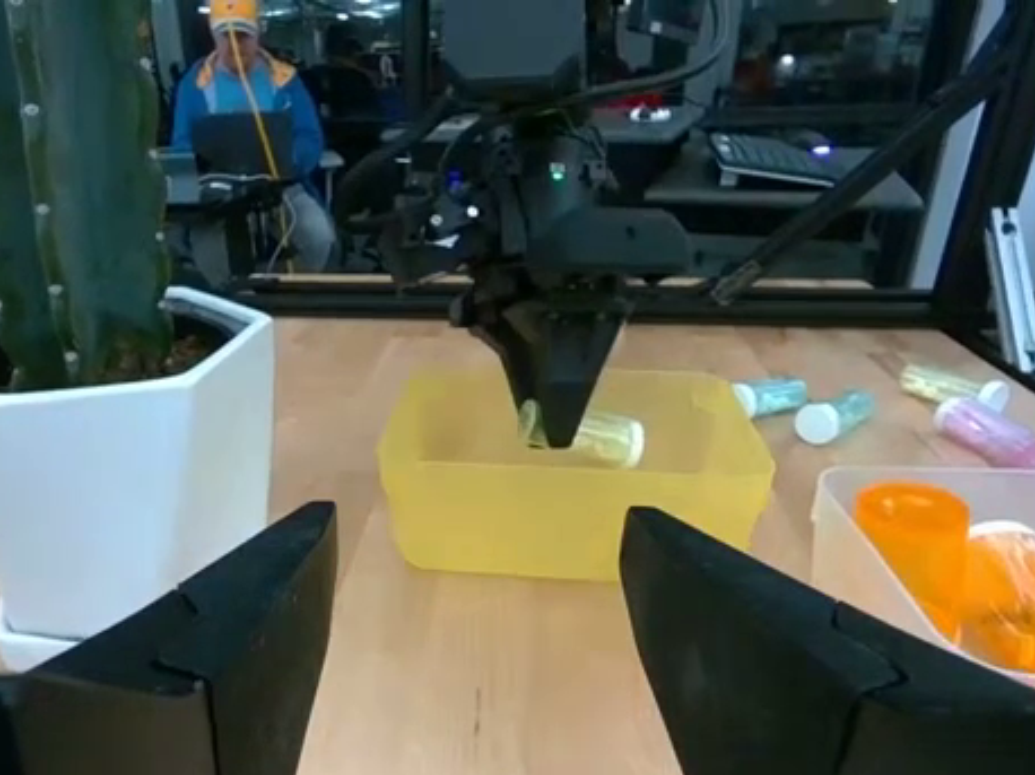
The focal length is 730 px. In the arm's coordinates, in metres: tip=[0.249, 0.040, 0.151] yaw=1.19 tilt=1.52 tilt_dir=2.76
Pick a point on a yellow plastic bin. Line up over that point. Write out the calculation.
Yellow plastic bin: pixel (511, 509)
Where the gripper would land: below the picture
Gap right in the picture ≈ 0.034 m
Gap up in the picture ≈ 0.214 m
Picture right, in the arm's axes = (cos(yaw), sin(yaw)) = (cos(1.19), sin(1.19)) = (0.372, 0.928)
Picture up, in the arm's axes = (-sin(yaw), cos(yaw)) = (-0.928, 0.372)
Move = gap right · picture right + gap up · picture up = 0.034 · (0.372, 0.928) + 0.214 · (-0.928, 0.372) = (-0.186, 0.111) m
Target = tip + move = (0.249, 0.040) + (-0.186, 0.111) = (0.063, 0.151) m
Distance to move = √((-0.186)² + 0.111²) = 0.217 m
Lined up to begin with (within 0.02 m)? 0.217 ≥ 0.02, so no
